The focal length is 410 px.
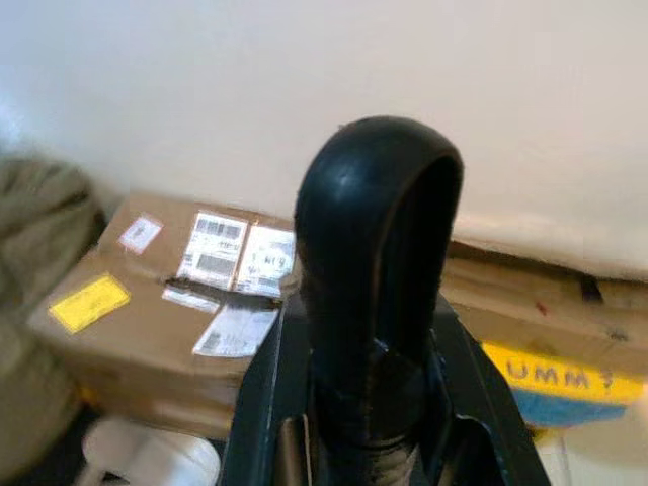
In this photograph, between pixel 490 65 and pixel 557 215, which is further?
pixel 557 215

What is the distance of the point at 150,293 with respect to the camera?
685 mm

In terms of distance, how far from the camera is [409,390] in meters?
0.070

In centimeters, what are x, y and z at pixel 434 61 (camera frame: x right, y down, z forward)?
(13.8, -22.3, 52.1)

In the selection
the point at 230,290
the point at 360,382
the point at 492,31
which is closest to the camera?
the point at 360,382

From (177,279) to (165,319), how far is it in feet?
0.313

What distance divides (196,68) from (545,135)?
498 mm

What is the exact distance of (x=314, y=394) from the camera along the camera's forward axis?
0.068 metres

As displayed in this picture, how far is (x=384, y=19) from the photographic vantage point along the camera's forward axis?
49.7cm

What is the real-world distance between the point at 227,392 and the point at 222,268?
22.3cm

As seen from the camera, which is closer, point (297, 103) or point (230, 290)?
point (297, 103)

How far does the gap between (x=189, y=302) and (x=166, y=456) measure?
319mm

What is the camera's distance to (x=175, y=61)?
0.590 m

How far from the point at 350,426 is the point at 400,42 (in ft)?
1.734

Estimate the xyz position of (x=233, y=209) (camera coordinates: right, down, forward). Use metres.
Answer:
(-0.178, -0.055, 0.798)

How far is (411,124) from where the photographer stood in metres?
0.069

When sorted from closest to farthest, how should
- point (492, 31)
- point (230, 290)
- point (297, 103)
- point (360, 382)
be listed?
point (360, 382)
point (492, 31)
point (297, 103)
point (230, 290)

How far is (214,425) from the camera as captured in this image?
28.59 inches

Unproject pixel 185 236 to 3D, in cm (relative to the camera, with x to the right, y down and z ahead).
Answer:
(-26.2, -0.2, 77.4)

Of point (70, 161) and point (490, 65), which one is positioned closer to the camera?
point (490, 65)

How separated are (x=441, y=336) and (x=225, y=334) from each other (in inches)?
23.79

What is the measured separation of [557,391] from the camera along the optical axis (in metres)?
0.593

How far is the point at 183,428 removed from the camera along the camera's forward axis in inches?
30.33
